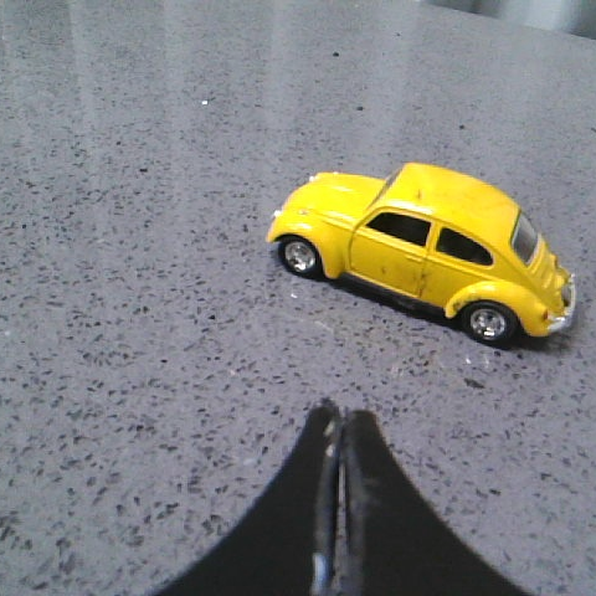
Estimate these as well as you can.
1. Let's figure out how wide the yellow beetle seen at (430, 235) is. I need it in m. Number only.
0.047
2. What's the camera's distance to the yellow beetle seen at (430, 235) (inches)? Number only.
7.7
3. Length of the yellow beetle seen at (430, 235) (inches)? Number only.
4.2
